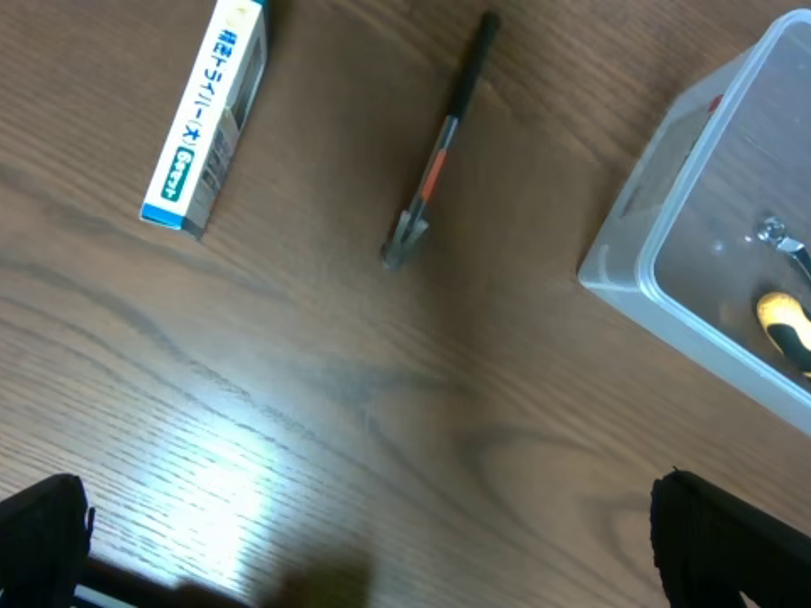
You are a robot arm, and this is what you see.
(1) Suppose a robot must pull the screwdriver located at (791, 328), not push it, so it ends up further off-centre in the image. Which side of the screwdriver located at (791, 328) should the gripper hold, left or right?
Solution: Right.
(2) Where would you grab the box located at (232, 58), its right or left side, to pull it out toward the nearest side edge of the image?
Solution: Left.
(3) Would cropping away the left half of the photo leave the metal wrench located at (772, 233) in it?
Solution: Yes.
